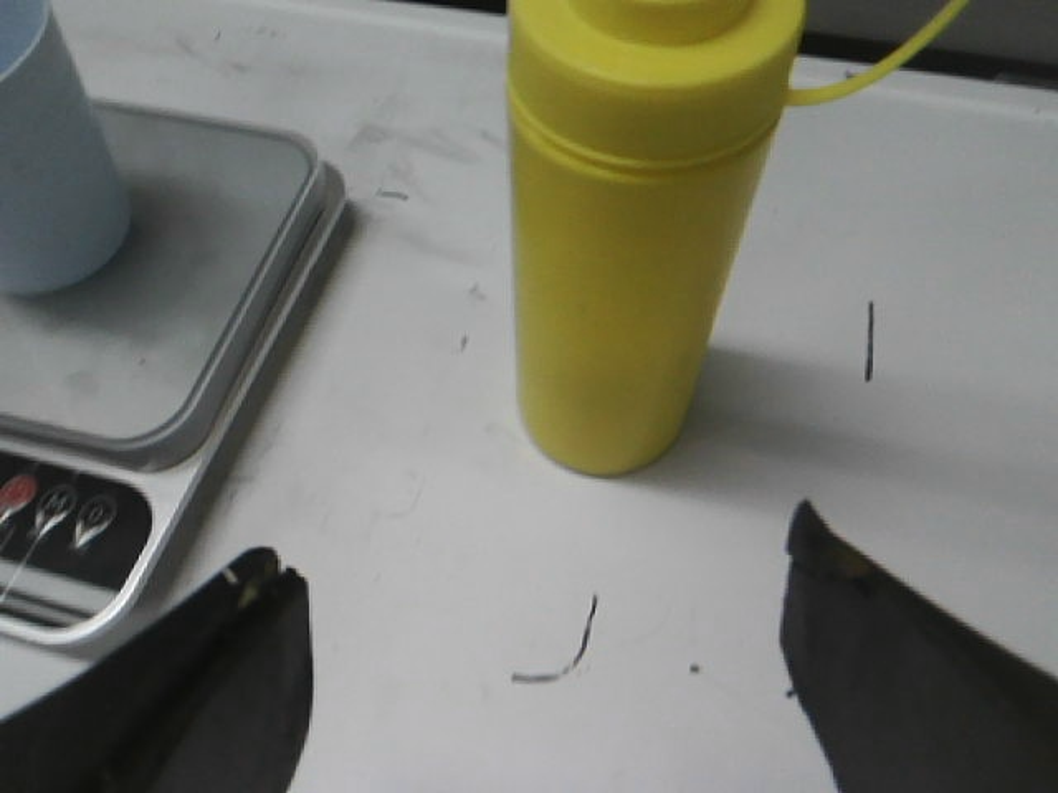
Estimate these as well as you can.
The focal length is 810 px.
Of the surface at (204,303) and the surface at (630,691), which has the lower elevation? Of the surface at (204,303) and the surface at (630,691), the surface at (630,691) is lower.
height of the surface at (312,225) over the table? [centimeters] Measured up from the table, the surface at (312,225) is at 2.4 centimetres.
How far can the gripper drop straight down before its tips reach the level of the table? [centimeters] To bring its tips level with the table, the hand must descend 14.6 centimetres.
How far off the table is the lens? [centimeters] The camera is 26.1 centimetres above the table.
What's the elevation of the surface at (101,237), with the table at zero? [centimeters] Measured up from the table, the surface at (101,237) is at 5.2 centimetres.
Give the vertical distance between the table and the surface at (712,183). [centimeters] The surface at (712,183) is 13.7 centimetres above the table.
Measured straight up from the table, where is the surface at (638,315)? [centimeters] Measured up from the table, the surface at (638,315) is at 9.3 centimetres.
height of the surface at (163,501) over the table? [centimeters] Measured up from the table, the surface at (163,501) is at 2.0 centimetres.
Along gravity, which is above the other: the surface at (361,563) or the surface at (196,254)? The one that's higher is the surface at (196,254).
